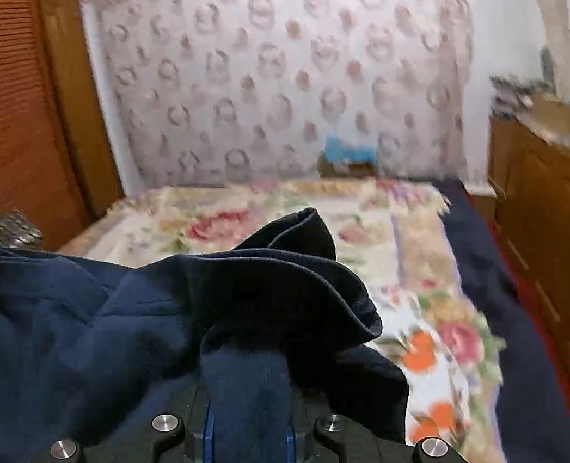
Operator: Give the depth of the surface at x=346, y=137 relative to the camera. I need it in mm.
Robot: Approx. 2002 mm.
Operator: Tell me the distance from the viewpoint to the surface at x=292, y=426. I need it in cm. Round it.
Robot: Approx. 7 cm.
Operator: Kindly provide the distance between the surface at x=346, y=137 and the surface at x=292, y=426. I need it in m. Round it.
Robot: Approx. 2.06 m.
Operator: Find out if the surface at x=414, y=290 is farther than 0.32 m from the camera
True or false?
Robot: True.
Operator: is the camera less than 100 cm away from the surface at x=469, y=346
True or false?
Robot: True.
